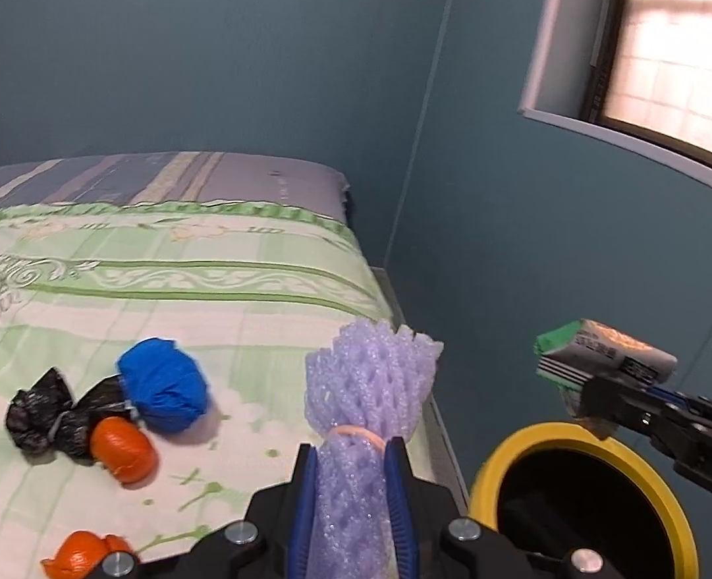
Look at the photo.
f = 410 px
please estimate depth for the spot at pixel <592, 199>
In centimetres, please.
~62 centimetres.
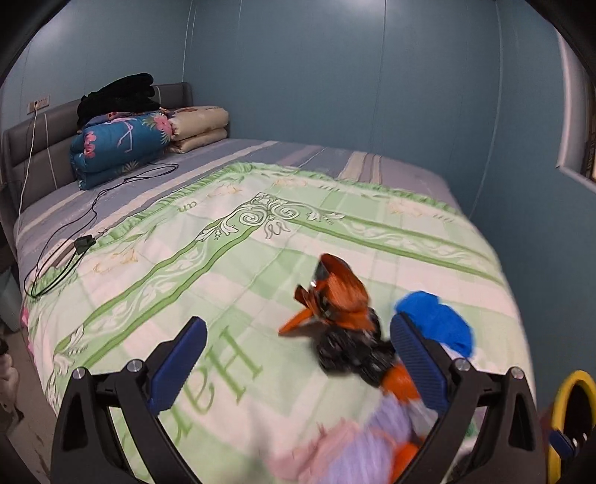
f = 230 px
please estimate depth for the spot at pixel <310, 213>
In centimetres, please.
~54 centimetres.
